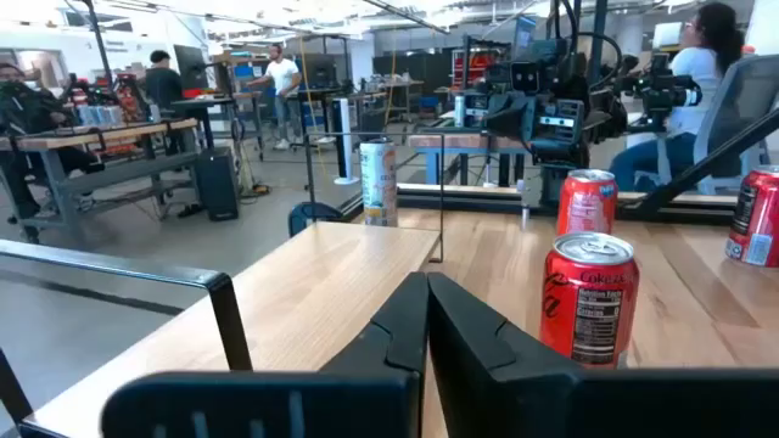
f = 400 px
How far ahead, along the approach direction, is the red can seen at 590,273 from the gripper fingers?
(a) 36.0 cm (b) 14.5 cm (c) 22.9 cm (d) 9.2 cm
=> (b) 14.5 cm
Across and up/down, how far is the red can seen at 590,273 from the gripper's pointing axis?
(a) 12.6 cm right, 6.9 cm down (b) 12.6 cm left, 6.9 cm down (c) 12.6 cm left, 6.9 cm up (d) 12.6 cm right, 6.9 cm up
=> (a) 12.6 cm right, 6.9 cm down
